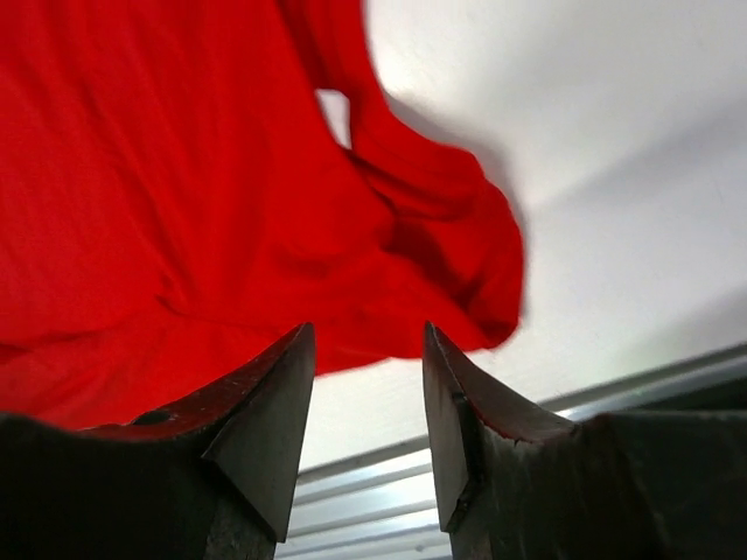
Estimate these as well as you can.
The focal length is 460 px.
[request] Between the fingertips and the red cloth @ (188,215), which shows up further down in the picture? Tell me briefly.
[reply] In the picture, the fingertips appear further down.
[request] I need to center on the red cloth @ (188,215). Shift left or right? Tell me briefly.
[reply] Left, I think.
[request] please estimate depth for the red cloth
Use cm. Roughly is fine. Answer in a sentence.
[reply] The depth is 28 cm.
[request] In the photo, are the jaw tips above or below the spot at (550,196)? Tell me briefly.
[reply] In the photo, the jaw tips are below the spot at (550,196).
